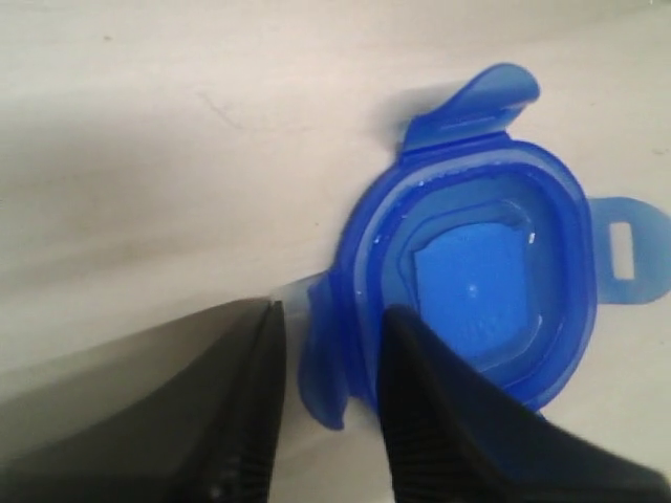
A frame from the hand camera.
**i need the depth for the blue lid seen at [492, 284]
Use a full sentence.**
The z-distance from the camera to the blue lid seen at [492, 284] is 14.8 centimeters.

**Need to know if pixel [620, 170] is further from the camera than pixel [27, 102]. (Y/N)**
Y.

**I'm wondering how far pixel [70, 292] is from the blue lid seen at [492, 284]. Use a full sentence.**
Going straight from the blue lid seen at [492, 284] to pixel [70, 292] covers 10.8 centimeters.

**How far back from the lens is pixel [69, 355]? Use a full sentence.**
Along the camera's viewing axis, pixel [69, 355] is 10.8 centimeters out.

**Could you estimate how far pixel [229, 101] is from the camera? Use a full sentence.**
Relative to the camera, pixel [229, 101] sits at a depth of 11.6 centimeters.

